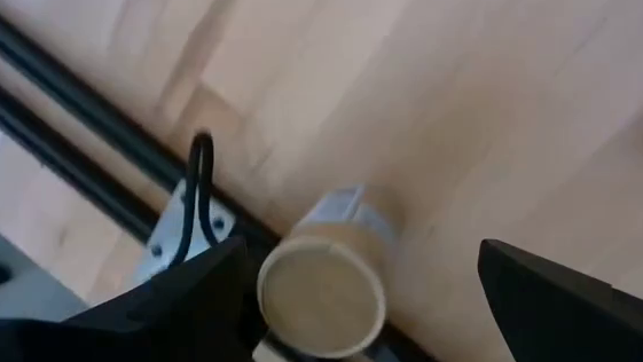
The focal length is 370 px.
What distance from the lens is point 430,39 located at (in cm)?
22.7

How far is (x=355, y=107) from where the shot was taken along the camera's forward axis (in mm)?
248

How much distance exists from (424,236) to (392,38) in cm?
13.3

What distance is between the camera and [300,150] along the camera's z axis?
26.4cm

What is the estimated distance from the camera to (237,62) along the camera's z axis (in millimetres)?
260

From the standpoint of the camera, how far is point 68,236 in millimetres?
340

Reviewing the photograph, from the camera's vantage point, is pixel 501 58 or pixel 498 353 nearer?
pixel 501 58

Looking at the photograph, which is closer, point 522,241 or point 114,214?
point 522,241

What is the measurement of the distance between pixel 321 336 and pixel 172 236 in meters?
0.160

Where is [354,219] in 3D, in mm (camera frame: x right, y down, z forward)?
(17, 20, 194)

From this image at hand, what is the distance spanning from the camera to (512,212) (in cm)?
24.0

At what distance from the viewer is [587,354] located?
0.217ft

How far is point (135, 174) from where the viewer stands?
302 mm

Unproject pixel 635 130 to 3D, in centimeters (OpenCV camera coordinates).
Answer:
(18.0, -2.9, 21.3)

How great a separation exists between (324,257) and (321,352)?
0.147ft

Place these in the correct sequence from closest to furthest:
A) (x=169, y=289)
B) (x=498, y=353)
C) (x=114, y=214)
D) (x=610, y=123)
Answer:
(x=169, y=289), (x=610, y=123), (x=498, y=353), (x=114, y=214)

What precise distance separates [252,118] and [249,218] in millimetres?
73

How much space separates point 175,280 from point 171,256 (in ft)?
0.721

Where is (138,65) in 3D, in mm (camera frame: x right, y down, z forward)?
(-138, -87, 279)

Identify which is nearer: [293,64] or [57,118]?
[293,64]

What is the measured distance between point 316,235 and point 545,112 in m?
0.162

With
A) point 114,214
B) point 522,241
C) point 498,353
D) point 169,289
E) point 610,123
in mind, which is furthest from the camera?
point 114,214

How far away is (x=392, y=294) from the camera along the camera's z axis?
0.901ft
